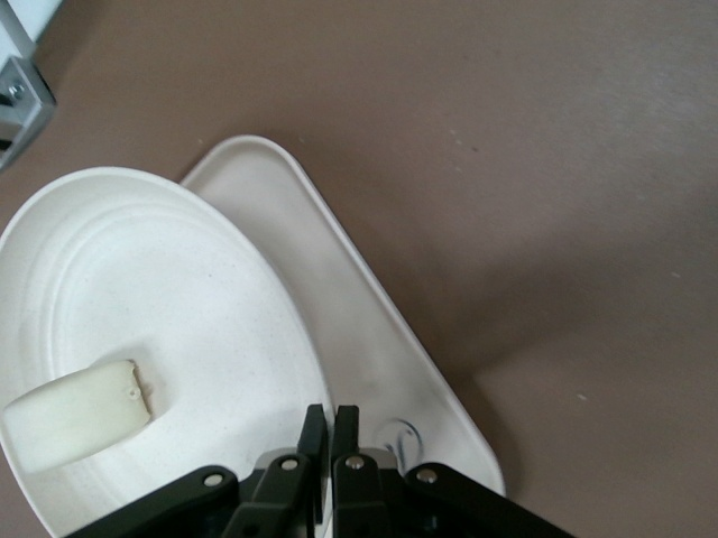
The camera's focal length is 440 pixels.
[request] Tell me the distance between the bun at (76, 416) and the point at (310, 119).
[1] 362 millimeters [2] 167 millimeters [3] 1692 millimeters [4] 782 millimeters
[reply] 2
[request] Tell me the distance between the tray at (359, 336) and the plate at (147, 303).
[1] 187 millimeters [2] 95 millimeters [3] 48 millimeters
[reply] 2
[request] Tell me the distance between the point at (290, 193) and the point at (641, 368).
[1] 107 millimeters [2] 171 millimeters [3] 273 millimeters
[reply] 2
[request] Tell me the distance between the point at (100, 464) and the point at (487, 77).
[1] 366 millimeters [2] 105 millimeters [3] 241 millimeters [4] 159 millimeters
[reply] 3
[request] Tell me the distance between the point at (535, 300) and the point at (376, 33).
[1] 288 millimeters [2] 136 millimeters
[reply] 2
